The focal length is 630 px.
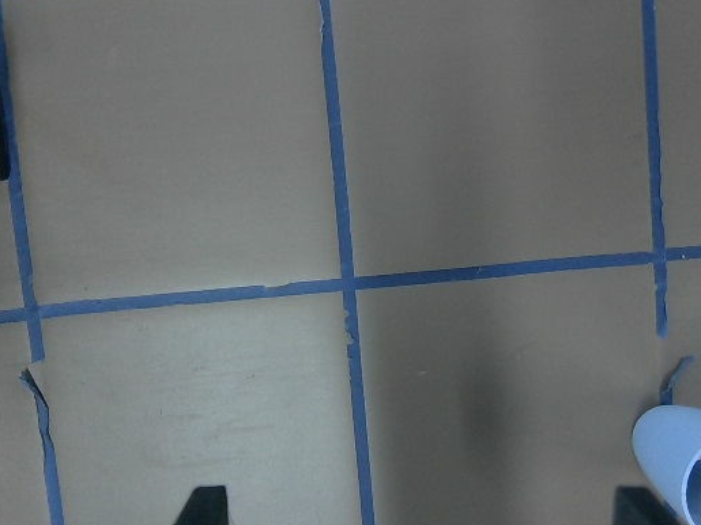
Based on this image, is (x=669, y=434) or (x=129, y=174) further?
(x=129, y=174)

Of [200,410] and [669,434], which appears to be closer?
[669,434]

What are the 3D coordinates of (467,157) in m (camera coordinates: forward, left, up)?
(0.478, -0.089, 0.080)

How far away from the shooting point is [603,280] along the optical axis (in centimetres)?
48.3

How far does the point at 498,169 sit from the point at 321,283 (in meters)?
0.161

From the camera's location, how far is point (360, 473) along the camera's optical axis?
49.3cm

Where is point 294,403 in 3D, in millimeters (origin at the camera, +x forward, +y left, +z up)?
(490, 43, -110)

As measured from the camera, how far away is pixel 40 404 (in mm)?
491

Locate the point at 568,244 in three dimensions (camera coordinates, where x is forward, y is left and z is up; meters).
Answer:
(0.481, -0.168, 0.014)

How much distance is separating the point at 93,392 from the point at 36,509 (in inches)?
4.11

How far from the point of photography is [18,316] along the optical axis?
19.15 inches

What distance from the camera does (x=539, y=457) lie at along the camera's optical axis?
19.33 inches

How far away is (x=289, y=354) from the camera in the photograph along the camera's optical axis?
1.600 ft

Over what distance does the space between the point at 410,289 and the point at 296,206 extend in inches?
4.26

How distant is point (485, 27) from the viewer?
473 mm

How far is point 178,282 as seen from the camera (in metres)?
0.485

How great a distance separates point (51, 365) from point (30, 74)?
8.65 inches

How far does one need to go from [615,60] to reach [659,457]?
0.960 ft

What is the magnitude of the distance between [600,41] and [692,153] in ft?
0.363

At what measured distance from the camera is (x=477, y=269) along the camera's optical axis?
0.483m
